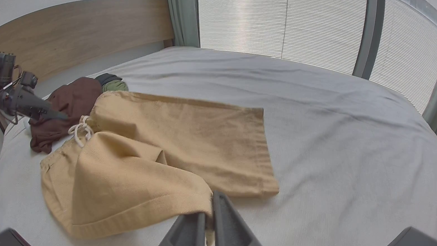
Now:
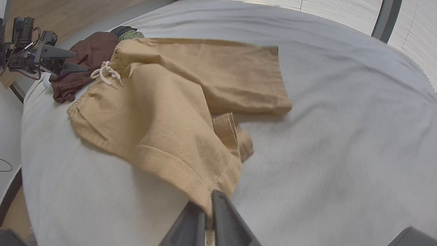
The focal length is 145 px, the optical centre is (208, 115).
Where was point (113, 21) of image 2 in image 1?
[102, 64]
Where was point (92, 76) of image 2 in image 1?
[69, 131]
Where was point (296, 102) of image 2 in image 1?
[283, 180]
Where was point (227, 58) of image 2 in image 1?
[209, 124]
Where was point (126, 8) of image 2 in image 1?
[116, 52]
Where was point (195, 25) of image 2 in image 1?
[179, 79]
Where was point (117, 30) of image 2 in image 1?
[102, 78]
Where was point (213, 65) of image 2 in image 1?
[194, 133]
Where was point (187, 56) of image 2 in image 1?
[168, 120]
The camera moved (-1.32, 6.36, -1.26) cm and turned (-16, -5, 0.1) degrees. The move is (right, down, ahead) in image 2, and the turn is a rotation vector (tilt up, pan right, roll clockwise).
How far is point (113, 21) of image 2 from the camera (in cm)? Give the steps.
Same point in image 1: (102, 64)
Lens distortion: too large to triangulate
Depth by eye ≈ 75.1 cm
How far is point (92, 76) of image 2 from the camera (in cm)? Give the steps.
Same point in image 1: (69, 131)
Lens distortion: too large to triangulate
Depth by eye ≈ 32.0 cm
